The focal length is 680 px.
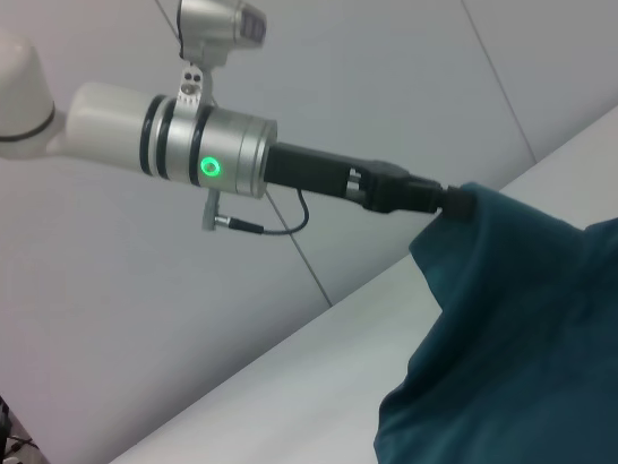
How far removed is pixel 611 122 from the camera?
100.8 centimetres

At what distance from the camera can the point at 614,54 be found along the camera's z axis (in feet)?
3.55

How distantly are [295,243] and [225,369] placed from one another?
0.622 ft

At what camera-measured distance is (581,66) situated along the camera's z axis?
3.491 ft

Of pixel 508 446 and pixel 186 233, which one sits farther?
pixel 186 233

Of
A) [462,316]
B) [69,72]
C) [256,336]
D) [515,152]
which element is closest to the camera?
[462,316]

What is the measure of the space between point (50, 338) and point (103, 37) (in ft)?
1.17

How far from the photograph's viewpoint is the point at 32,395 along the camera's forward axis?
821 mm

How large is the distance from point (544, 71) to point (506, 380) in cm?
67.3

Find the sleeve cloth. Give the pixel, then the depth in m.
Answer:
(544, 370), 0.497 m

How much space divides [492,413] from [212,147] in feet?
0.92

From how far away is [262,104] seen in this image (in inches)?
34.84

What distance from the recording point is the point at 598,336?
502 millimetres

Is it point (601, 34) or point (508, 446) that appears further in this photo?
point (601, 34)

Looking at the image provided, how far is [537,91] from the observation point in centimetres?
104.2

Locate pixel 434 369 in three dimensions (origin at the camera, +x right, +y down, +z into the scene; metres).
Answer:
(0.106, 0.116, 0.575)

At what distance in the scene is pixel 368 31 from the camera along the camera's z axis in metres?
0.93

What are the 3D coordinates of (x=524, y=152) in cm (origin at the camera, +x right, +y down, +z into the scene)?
(32.8, -12.1, 104.5)
